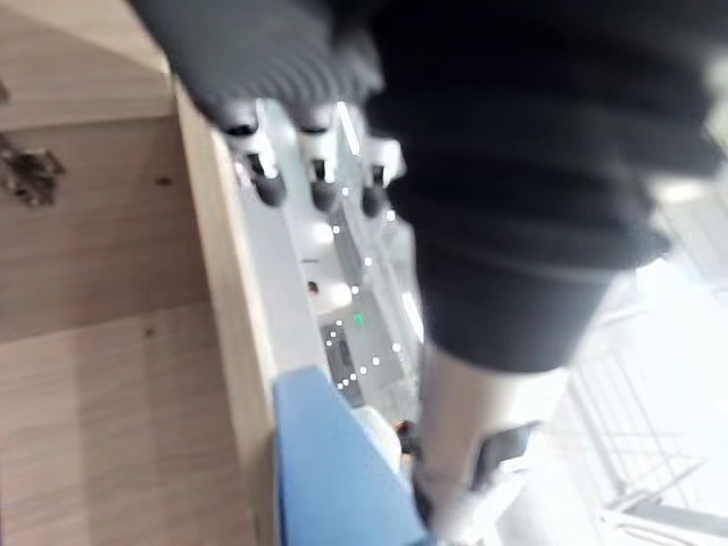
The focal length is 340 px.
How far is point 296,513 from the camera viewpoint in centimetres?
10.1

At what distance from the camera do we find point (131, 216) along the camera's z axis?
0.270 metres

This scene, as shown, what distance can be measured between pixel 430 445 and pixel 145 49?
0.705 ft

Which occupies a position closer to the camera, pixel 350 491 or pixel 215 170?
pixel 350 491

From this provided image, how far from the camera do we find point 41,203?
22.9 centimetres

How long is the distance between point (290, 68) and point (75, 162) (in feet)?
0.693

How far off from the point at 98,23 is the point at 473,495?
0.239 metres

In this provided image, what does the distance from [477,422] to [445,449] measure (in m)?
0.023

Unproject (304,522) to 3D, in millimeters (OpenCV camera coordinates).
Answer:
(-20, 69, 98)

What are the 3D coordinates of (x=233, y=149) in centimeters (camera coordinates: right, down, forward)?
(-5.7, -5.3, 14.0)

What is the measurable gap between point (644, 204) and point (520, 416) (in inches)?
1.60

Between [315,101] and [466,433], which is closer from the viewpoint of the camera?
[466,433]

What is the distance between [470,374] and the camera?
2.50 inches

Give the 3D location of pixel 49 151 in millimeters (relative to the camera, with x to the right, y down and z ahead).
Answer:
(-188, -73, 198)

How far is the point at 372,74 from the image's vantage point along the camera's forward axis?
0.222ft

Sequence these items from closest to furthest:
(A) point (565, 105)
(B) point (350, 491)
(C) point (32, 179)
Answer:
1. (A) point (565, 105)
2. (B) point (350, 491)
3. (C) point (32, 179)

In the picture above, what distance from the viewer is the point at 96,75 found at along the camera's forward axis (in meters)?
0.170

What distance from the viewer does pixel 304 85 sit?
83 millimetres

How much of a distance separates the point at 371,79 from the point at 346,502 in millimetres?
115

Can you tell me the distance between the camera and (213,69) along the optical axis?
8.0cm

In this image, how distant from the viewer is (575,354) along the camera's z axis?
2.61 inches

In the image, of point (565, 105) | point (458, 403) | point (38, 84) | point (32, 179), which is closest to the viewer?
point (565, 105)

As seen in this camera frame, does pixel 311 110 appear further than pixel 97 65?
No
